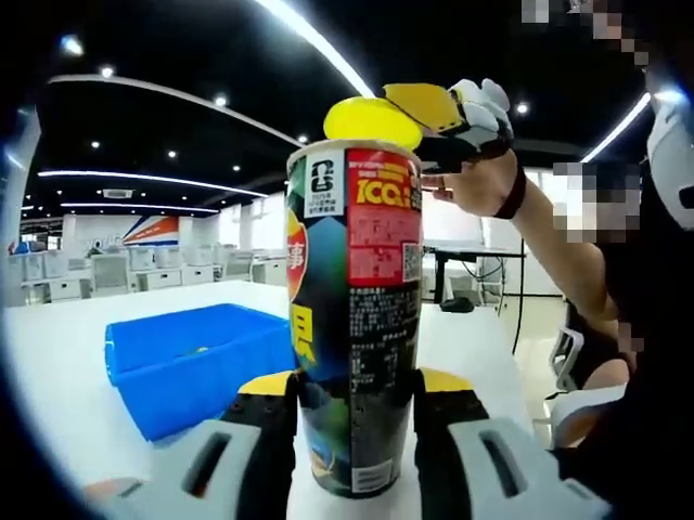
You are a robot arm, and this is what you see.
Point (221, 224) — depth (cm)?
Around 575.5 cm
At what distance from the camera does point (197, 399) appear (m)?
Around 0.144 m
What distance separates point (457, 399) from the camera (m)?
Around 0.071 m
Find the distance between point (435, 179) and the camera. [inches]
Around 10.2 in
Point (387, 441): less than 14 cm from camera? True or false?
True
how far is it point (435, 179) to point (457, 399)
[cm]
Around 25.2 cm
